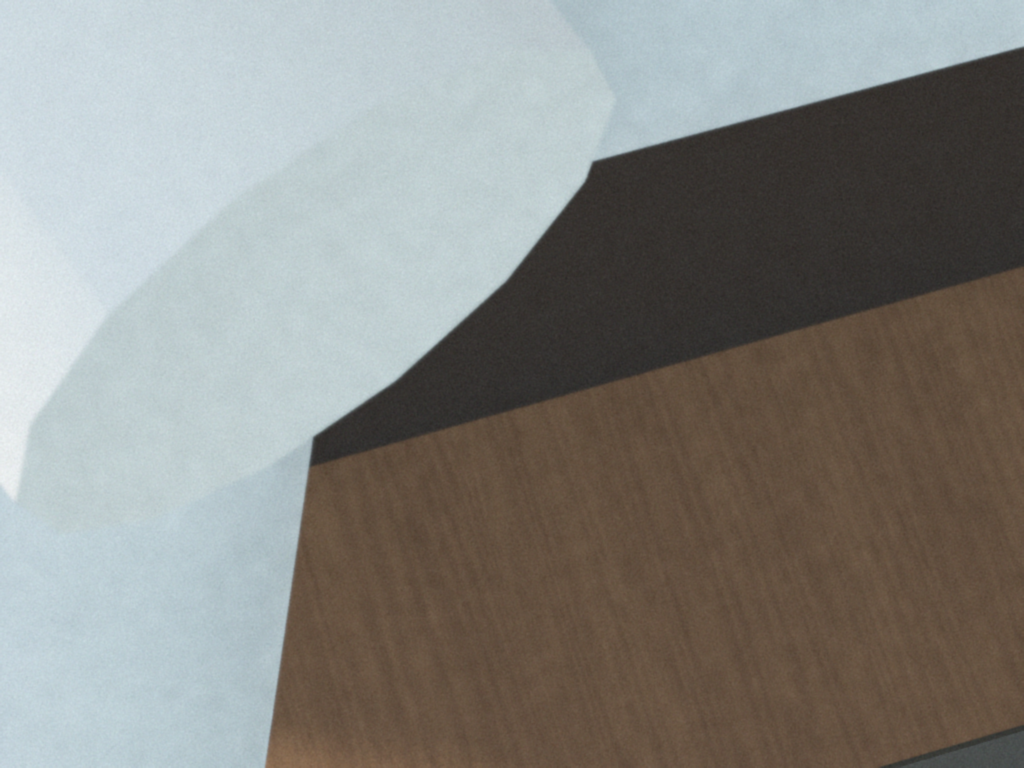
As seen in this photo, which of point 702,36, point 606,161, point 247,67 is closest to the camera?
point 247,67

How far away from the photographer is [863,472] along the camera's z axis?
178.1 cm

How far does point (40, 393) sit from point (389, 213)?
0.140 ft

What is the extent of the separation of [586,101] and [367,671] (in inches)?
51.17

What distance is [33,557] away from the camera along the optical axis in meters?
0.531

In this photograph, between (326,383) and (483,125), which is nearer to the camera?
(483,125)

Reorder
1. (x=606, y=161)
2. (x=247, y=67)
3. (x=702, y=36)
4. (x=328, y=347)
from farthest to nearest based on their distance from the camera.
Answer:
(x=606, y=161), (x=702, y=36), (x=328, y=347), (x=247, y=67)

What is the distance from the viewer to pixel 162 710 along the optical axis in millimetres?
583

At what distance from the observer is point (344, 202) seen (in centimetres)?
43.7

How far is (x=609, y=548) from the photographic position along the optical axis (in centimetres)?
176.8

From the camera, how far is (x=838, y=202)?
5.529ft

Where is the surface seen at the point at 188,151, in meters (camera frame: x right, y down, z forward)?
(-0.031, -0.022, 0.420)

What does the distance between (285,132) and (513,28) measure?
3.0cm

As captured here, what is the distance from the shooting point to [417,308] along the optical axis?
47.7 cm

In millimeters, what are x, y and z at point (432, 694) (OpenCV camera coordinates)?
(-32, 125, 1744)

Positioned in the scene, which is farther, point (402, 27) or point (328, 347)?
point (328, 347)

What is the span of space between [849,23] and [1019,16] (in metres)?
0.042

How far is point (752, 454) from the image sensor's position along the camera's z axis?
178.3cm

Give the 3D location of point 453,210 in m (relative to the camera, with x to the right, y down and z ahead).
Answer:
(-0.006, -0.018, 0.459)

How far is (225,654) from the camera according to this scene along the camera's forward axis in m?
0.580

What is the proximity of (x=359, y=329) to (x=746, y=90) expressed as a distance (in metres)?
0.075

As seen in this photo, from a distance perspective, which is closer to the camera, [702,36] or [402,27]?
[402,27]

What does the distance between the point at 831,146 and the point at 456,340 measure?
17.3 centimetres
